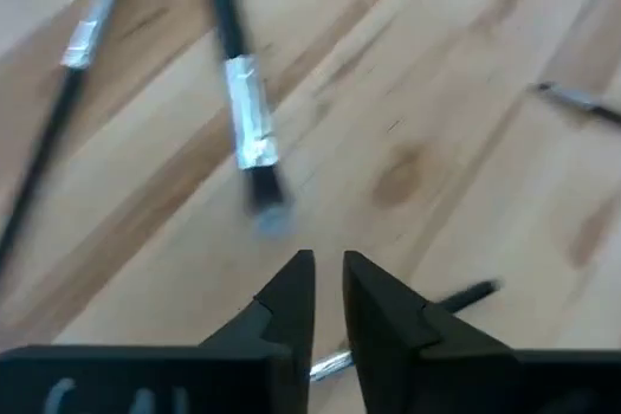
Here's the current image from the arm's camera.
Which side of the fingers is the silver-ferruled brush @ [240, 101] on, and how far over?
3.6 cm to the left to line up with the silver-ferruled brush @ [240, 101].
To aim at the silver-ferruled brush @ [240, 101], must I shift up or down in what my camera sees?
In the picture, up.
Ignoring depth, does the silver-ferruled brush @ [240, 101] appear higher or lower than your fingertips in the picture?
The silver-ferruled brush @ [240, 101] is higher in the picture.
